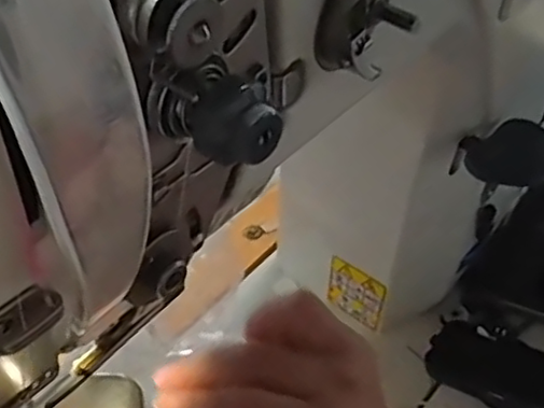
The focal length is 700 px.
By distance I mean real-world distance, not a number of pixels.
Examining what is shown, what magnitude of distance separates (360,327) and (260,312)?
10.54 inches

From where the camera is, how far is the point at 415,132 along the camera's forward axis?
41.4 centimetres

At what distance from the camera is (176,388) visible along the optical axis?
301mm

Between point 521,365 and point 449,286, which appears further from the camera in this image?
point 449,286

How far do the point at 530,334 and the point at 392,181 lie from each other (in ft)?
0.66

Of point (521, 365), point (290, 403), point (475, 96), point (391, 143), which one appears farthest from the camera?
point (521, 365)

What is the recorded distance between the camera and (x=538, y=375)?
1.621 ft

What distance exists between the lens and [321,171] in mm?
486

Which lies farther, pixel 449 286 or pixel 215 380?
pixel 449 286

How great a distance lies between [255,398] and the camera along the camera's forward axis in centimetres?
28.8

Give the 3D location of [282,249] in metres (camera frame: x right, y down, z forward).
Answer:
(0.009, 0.037, 0.575)

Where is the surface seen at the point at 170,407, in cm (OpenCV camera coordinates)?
(-4.3, 8.7, 29.9)

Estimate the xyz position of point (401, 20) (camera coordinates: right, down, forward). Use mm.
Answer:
(42, -60, 228)

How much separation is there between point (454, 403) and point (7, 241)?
1.346 ft

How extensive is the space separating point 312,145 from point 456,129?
10.1 cm

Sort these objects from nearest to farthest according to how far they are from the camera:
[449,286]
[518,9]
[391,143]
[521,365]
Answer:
[391,143], [521,365], [449,286], [518,9]

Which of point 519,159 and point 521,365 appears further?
point 521,365

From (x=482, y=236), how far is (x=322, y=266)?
127mm

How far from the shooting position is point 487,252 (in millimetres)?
724

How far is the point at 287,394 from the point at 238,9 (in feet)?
0.55

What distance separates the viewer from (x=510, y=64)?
734 mm

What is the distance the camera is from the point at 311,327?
304 mm

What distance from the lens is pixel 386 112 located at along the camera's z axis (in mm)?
416
